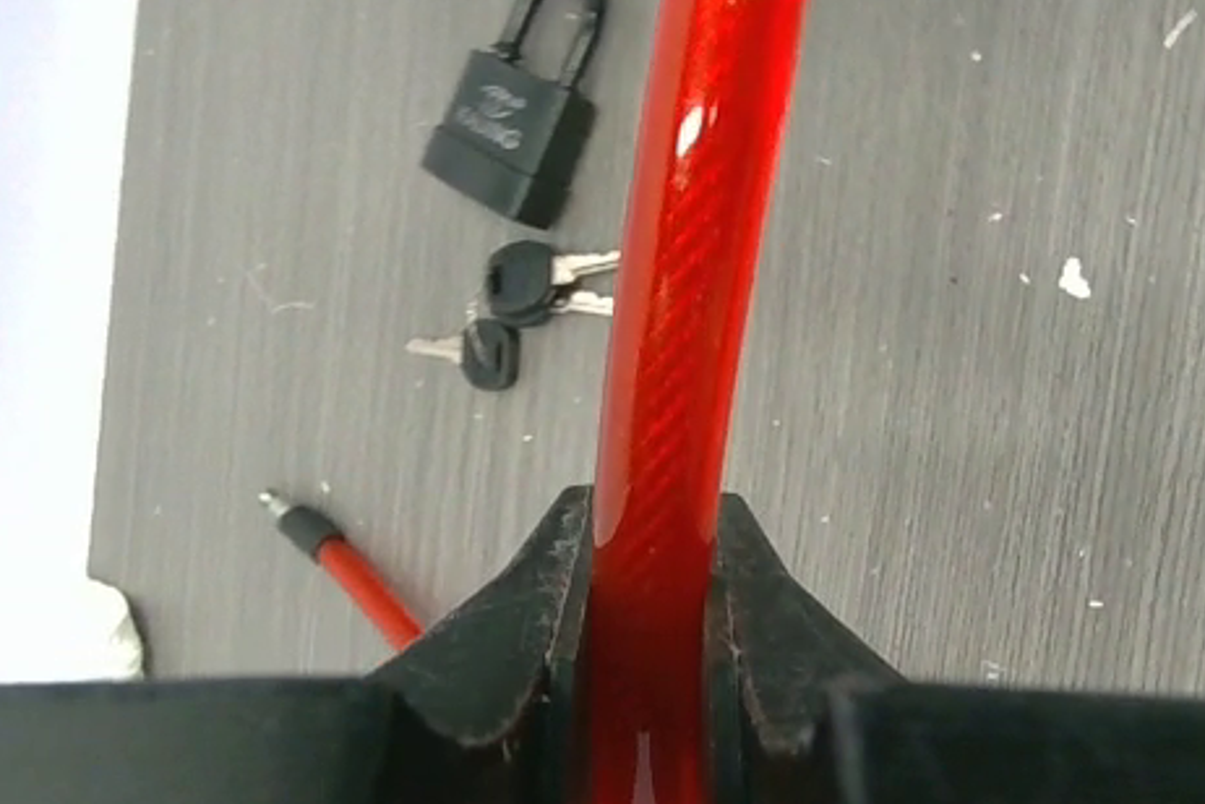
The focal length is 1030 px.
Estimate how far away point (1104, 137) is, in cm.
25.9
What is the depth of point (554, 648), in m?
0.087
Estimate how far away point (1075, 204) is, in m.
0.264
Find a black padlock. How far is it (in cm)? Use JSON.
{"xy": [507, 147], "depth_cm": 35.0}
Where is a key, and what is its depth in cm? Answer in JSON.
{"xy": [525, 283], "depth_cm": 36.0}
